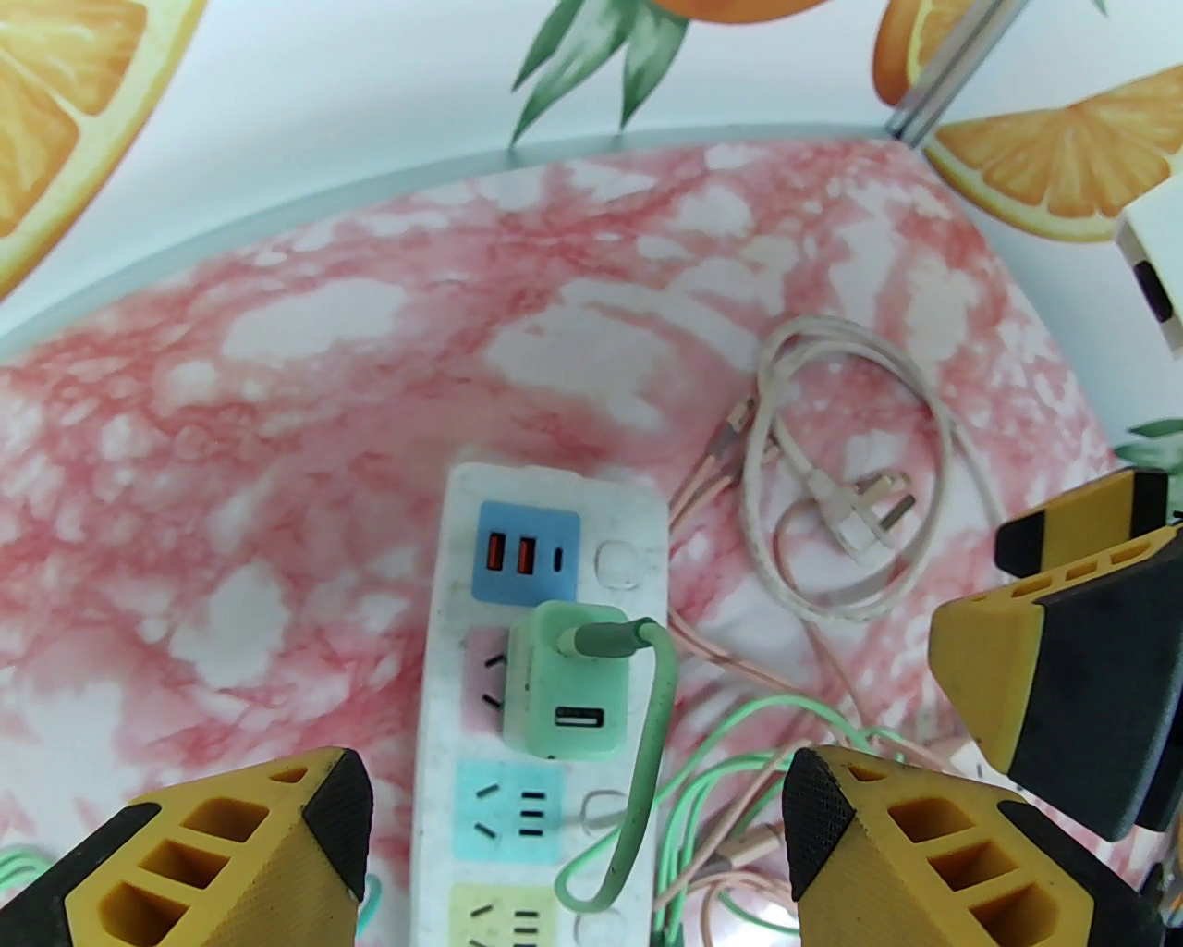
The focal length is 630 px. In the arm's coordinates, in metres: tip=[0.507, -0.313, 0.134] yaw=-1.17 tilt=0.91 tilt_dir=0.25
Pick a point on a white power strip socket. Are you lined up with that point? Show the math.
White power strip socket: pixel (435, 704)
Going straight down, the gripper lands at: (482, 752)
Gap right in the image: about -0.014 m
Gap up in the image: about 0.015 m
Image right, in the arm's axes = (cos(yaw), sin(yaw)) = (cos(-1.17), sin(-1.17)) = (0.390, -0.921)
Image up, in the arm's axes = (-sin(yaw), cos(yaw)) = (0.921, 0.390)
Move = gap right * image right + gap up * image up = -0.014 * (0.390, -0.921) + 0.015 * (0.921, 0.390) = (0.008, 0.019) m
New position = tip + move = (0.507, -0.313) + (0.008, 0.019) = (0.515, -0.294) m
Length of the move = sqrt(0.008^2 + 0.019^2) = 0.021 m
Lined up (within 0.02 m)? 0.021 >= 0.02, so no
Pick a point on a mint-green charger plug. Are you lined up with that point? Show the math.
Mint-green charger plug: pixel (569, 684)
Going straight down, the gripper lands at: (482, 752)
Gap right in the image: about 0.017 m
Gap up in the image: about 0.018 m
Image right, in the arm's axes = (cos(yaw), sin(yaw)) = (cos(-1.17), sin(-1.17)) = (0.390, -0.921)
Image up, in the arm's axes = (-sin(yaw), cos(yaw)) = (0.921, 0.390)
Move = gap right * image right + gap up * image up = 0.017 * (0.390, -0.921) + 0.018 * (0.921, 0.390) = (0.023, -0.009) m
New position = tip + move = (0.507, -0.313) + (0.023, -0.009) = (0.530, -0.322) m
Length of the move = sqrt(0.023^2 + (-0.009)^2) = 0.025 m
Lined up (within 0.02 m)? 0.025 >= 0.02, so no
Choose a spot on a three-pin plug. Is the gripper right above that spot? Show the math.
Three-pin plug: pixel (869, 519)
Going straight down, the gripper lands at: (482, 752)
Gap right in the image: about 0.161 m
Gap up in the image: about 0.086 m
Image right, in the arm's axes = (cos(yaw), sin(yaw)) = (cos(-1.17), sin(-1.17)) = (0.390, -0.921)
Image up, in the arm's axes = (-sin(yaw), cos(yaw)) = (0.921, 0.390)
Move = gap right * image right + gap up * image up = 0.161 * (0.390, -0.921) + 0.086 * (0.921, 0.390) = (0.142, -0.115) m
New position = tip + move = (0.507, -0.313) + (0.142, -0.115) = (0.649, -0.428) m
Length of the move = sqrt(0.142^2 + (-0.115)^2) = 0.183 m
Lined up (within 0.02 m)? 0.183 >= 0.02, so no
